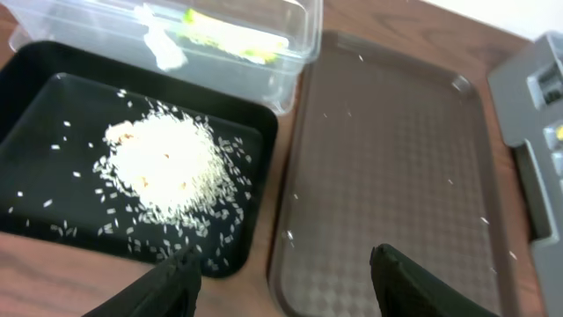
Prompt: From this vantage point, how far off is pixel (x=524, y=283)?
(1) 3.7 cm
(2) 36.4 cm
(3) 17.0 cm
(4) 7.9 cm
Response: 2

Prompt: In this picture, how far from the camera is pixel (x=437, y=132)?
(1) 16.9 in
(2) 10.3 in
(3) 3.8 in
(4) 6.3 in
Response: 1

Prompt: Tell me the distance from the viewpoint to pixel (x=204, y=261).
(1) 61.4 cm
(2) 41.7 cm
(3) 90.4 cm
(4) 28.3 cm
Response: 4

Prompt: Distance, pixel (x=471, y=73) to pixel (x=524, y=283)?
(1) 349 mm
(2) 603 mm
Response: 1

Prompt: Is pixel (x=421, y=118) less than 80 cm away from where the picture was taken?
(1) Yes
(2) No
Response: 1

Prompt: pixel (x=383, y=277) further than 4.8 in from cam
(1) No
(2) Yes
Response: 1

